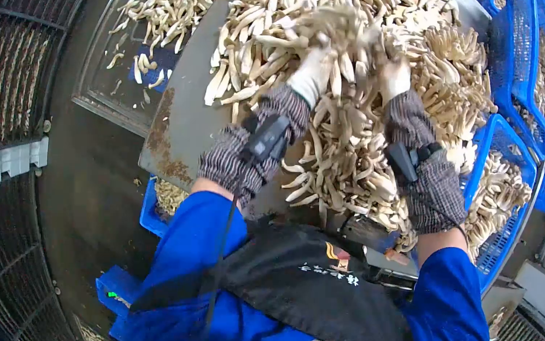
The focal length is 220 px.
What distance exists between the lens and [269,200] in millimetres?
579

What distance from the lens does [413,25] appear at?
0.47 m

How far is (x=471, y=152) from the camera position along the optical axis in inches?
15.77

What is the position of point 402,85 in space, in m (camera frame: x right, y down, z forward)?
(0.231, -0.155, 0.331)

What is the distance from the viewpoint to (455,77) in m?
0.36

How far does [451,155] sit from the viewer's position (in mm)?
427

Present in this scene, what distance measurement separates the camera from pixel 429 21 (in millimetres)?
460

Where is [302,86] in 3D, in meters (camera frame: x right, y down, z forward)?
(0.049, -0.144, 0.361)

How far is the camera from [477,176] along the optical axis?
38.8 centimetres

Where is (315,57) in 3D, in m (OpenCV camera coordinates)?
(0.070, -0.196, 0.347)

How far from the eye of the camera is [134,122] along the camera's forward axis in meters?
0.71

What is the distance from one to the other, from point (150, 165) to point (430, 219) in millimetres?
662

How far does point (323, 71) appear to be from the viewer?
352 mm
